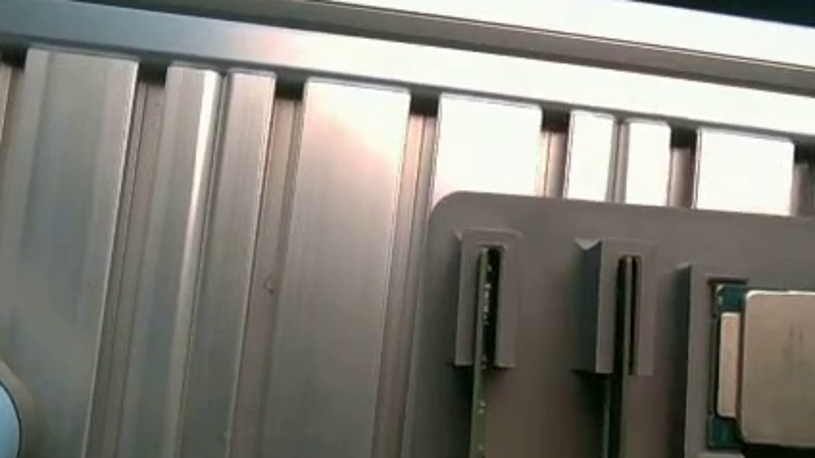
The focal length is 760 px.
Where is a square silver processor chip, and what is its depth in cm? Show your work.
Location: (804, 380)
Opposite edges: (803, 447), (808, 293)
Apparent size = √((808 - 803)² + (447 - 293)²) = 154 px
True size ≈ 4.3 cm
Depth = focal length · true size / apparent size = 760 · 4.3 / 154 = 21.2 cm
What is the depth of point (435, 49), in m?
0.230
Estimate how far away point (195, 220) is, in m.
0.221
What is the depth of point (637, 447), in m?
0.218
